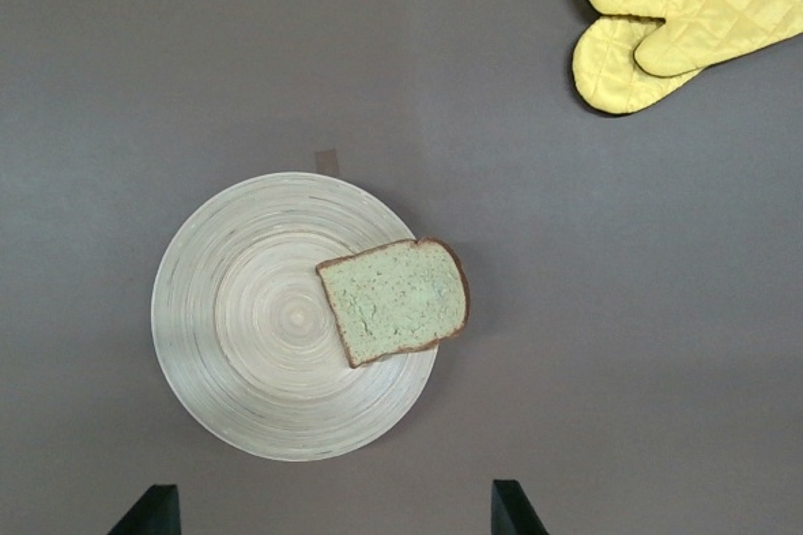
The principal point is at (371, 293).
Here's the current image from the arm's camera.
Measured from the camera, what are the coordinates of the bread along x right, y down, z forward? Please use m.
(0.027, 0.007, 0.522)
